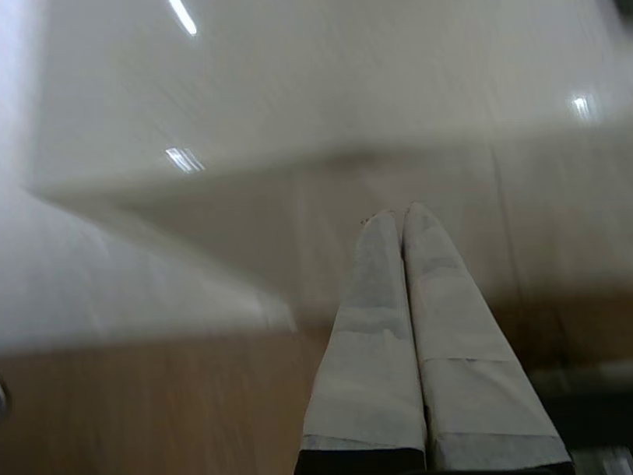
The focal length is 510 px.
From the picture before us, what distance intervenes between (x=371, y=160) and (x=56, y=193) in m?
0.250

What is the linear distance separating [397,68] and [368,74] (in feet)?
0.072

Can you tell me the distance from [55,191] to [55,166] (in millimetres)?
20

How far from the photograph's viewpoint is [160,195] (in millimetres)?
426

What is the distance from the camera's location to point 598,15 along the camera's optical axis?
36.2 cm

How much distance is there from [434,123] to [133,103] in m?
0.229

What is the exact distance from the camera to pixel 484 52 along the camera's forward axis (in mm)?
369

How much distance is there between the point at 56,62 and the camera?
0.420 m

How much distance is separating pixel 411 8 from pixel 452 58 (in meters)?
0.053

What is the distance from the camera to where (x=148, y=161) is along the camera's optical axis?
0.389m

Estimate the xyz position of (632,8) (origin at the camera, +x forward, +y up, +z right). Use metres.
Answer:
(0.351, 0.165, 0.228)

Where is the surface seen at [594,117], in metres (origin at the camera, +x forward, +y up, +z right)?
(0.352, 0.087, 0.201)

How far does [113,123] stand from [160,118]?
38 millimetres

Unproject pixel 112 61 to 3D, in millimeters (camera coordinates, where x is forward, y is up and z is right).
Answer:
(412, 137, -159)

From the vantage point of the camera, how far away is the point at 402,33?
38.3 centimetres

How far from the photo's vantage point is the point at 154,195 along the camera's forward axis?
42.5cm

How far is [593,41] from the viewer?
1.175ft

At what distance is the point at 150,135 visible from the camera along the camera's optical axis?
1.291 feet
